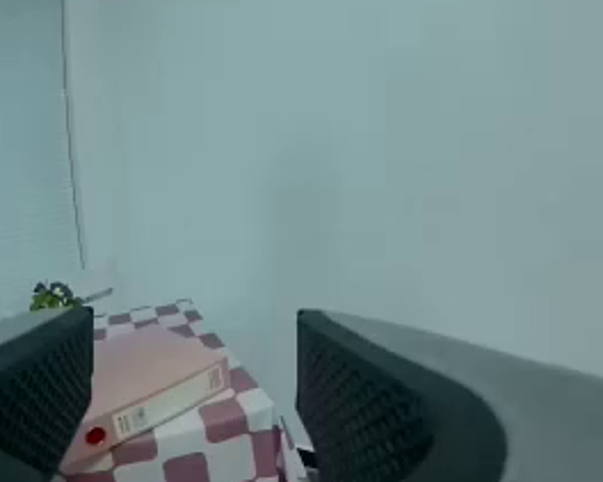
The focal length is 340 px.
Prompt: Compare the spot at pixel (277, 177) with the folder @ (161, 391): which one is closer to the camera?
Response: folder @ (161, 391)

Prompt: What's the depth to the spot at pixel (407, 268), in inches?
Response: 36.9

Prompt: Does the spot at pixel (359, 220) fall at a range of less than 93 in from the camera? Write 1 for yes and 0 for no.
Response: 1

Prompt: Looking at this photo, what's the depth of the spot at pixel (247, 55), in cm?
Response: 100.6

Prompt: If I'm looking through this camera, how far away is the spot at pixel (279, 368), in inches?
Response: 46.7

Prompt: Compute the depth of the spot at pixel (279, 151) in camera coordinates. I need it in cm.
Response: 103.2

